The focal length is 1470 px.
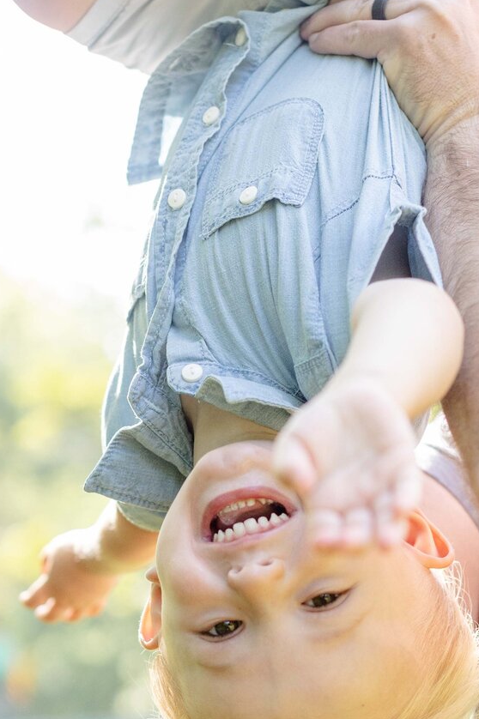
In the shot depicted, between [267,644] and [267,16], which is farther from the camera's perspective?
[267,16]

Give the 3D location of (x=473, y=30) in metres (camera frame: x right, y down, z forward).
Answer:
(0.25, -0.35, 1.58)

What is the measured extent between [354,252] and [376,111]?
207 millimetres

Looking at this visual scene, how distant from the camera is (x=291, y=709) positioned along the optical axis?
1436 mm

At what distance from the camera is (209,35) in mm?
1717

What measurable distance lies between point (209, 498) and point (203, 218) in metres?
0.31

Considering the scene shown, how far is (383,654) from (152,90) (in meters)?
0.76

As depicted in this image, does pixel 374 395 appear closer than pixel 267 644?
Yes

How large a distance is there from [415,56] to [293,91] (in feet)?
0.44

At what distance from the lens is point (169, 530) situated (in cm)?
143

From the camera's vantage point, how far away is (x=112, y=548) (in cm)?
207

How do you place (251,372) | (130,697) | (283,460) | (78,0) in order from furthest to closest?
(130,697)
(78,0)
(251,372)
(283,460)

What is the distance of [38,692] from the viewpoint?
101 ft

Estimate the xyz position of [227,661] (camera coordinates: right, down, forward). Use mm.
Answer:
(-12, 299, 1442)

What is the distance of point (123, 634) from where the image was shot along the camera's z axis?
28.0 m

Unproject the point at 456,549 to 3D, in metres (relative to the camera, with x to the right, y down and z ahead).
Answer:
(0.27, 0.24, 1.82)

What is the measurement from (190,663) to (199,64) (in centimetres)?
72

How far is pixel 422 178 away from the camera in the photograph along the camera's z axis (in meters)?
1.53

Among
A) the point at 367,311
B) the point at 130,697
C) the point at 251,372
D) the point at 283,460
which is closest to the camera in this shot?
the point at 283,460

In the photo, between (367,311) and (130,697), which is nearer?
(367,311)

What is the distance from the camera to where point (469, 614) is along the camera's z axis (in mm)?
1758

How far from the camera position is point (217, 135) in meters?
1.59

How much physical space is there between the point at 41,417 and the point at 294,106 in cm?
644
